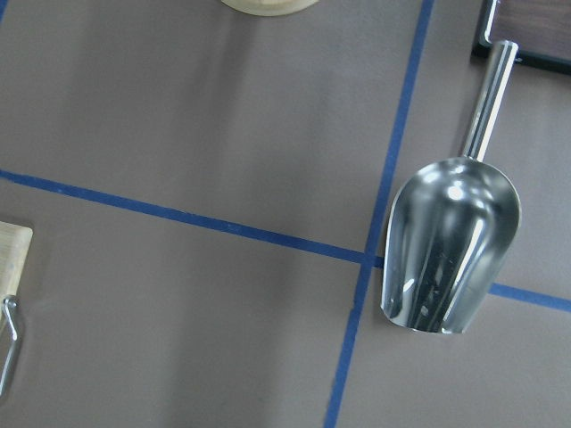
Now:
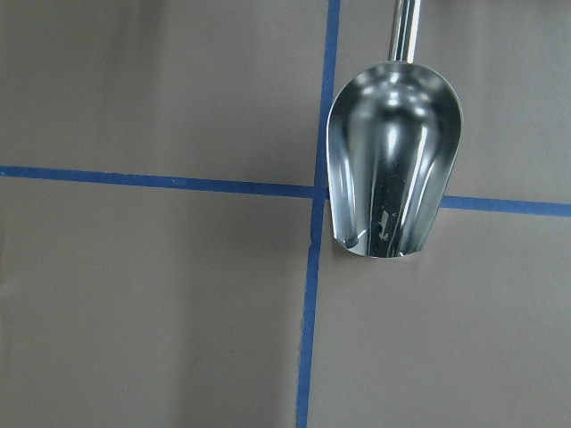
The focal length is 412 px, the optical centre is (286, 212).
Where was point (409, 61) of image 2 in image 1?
[479, 159]
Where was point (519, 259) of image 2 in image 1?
[546, 351]
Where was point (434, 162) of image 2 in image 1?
[487, 253]
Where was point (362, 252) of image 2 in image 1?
[402, 323]
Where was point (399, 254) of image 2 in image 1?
[440, 331]
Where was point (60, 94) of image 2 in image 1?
[130, 122]
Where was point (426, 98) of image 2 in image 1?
[489, 194]
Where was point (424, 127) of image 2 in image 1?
[482, 219]
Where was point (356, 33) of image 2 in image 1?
[423, 115]
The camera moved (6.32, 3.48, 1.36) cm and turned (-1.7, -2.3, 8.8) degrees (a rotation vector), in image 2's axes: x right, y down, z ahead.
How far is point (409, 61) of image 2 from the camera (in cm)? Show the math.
Same point in image 1: (479, 159)
Lens distortion: small
Without the rotation = (479, 159) rotated by (1.7, 2.3, -8.8) degrees = (489, 114)
Parallax in x = 489 - 409 = 80 px
Pixels from centre = 489 - 286 = 203 px
Depth = (focal length * move right - pixels from centre * move ahead) / parallax = (412 * 6.32 - 203 * 1.36) / 80 = (2603.84 - 276.08) / 80 = 2327.76 / 80 = 29.1 cm
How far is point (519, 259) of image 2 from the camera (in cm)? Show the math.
Same point in image 1: (546, 351)
Lens distortion: small
Without the rotation = (546, 351) rotated by (1.7, 2.3, -8.8) degrees = (585, 298)
Parallax in x = 585 - 519 = 66 px
Pixels from centre = 585 - 286 = 299 px
Depth = (focal length * move right - pixels from centre * move ahead) / parallax = (412 * 6.32 - 299 * 1.36) / 66 = (2603.84 - 406.64) / 66 = 2197.2 / 66 = 33.3 cm
